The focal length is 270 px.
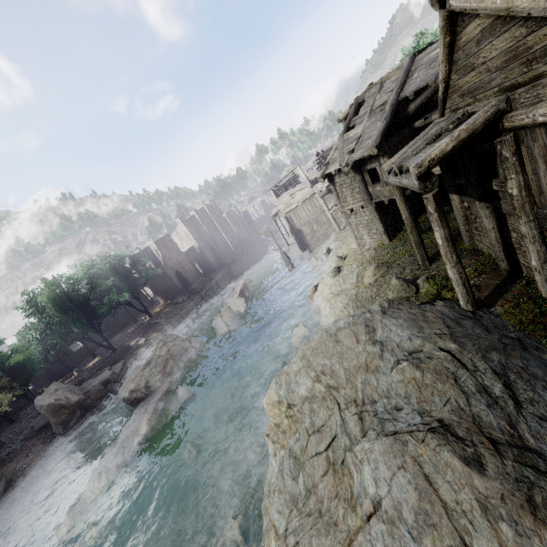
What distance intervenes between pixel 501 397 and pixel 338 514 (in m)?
3.95

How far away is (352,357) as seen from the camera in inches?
310

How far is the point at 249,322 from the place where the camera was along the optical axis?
86.1 ft

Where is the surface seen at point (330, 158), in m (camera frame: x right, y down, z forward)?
(3.88, -7.85, 18.67)

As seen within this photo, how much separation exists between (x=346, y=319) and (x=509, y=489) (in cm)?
559

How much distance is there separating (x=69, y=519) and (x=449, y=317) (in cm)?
1943

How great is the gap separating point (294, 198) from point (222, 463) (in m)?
28.6

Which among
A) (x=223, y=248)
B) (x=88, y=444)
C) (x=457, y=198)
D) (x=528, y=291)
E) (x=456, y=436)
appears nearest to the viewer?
(x=456, y=436)

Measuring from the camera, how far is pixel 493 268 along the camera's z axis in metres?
10.2

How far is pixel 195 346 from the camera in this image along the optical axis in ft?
82.6

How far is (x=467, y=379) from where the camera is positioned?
19.4ft

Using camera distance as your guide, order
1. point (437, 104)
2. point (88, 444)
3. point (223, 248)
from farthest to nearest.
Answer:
1. point (223, 248)
2. point (88, 444)
3. point (437, 104)

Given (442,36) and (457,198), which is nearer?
(442,36)

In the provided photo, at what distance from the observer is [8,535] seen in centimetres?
1526

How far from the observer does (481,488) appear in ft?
13.4

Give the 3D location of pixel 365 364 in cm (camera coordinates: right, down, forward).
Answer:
(250, 247, 743)

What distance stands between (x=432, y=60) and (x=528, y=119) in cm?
1090

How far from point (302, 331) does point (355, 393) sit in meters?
10.2

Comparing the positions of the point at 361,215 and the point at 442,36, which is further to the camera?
the point at 361,215

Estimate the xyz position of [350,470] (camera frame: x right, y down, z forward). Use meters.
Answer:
(1.55, 3.95, 5.48)

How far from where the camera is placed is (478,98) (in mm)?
7473

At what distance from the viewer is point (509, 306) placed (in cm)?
833

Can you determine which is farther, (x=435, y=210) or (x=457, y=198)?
(x=457, y=198)
